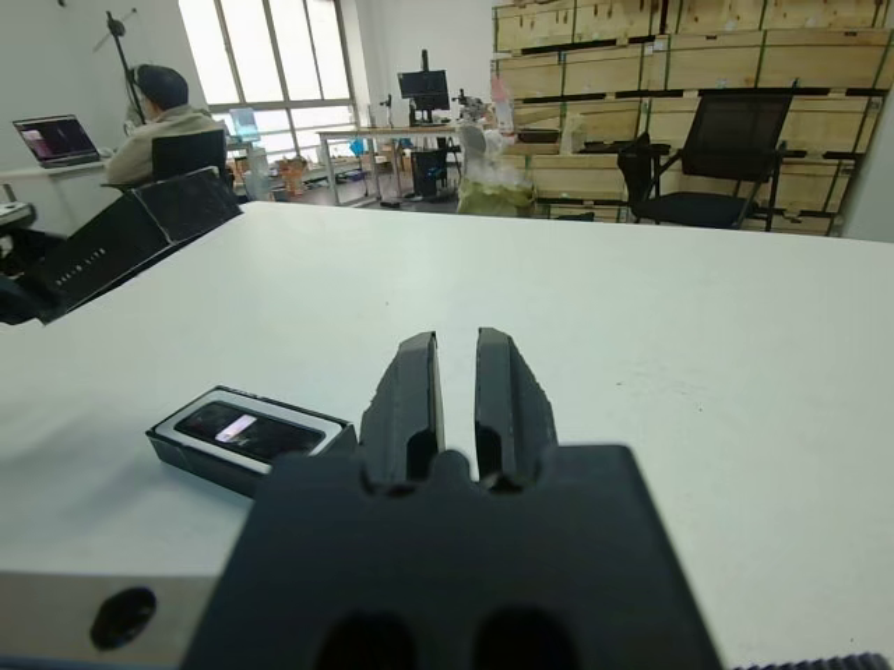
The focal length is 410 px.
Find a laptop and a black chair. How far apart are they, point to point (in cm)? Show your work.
Laptop: at (56, 138), depth ≈ 193.9 cm
Black chair: at (714, 162), depth ≈ 193.1 cm
Offset across the image ≈ 315.8 cm
Depth offset = 193.9 − 193.1 = 0.8 cm
Distance = √(offset across the image² + depth offset²) = √(315.8² + 0.8²) = 315.8 cm
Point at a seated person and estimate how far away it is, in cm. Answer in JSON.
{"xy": [162, 119], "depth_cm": 183.0}
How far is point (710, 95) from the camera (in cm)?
186.9
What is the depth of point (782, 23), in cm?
187.5
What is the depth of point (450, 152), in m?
3.772
